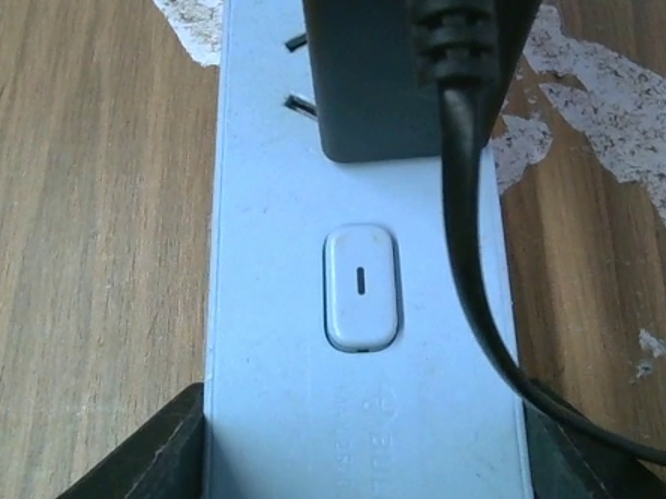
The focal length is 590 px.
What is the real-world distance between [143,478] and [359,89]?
53mm

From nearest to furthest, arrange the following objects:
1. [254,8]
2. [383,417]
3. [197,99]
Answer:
1. [383,417]
2. [254,8]
3. [197,99]

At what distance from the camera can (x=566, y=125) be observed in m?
0.120

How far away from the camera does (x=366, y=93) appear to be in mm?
72

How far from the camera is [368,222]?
8.9cm

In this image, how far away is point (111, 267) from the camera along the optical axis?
0.116 m

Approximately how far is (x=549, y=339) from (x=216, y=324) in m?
0.061

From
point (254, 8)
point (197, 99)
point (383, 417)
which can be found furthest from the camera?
point (197, 99)

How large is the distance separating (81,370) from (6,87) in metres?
0.066

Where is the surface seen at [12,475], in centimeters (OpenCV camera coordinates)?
(-5.5, 3.9, 10.6)

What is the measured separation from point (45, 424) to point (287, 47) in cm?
7.9

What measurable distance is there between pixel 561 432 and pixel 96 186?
0.097 metres

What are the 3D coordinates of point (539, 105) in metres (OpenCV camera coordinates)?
(0.044, -0.031, 0.121)

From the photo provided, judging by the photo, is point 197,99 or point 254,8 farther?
point 197,99

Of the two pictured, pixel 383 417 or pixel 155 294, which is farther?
pixel 155 294

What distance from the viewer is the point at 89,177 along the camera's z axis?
0.399ft

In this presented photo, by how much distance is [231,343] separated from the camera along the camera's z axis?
3.34 inches

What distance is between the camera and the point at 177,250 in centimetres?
11.6

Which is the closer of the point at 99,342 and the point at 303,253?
the point at 303,253

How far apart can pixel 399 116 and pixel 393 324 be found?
2.9cm

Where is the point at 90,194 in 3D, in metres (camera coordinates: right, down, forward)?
(-0.049, -0.011, 0.121)

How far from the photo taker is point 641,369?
0.105m

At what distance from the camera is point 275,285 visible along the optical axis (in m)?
0.087
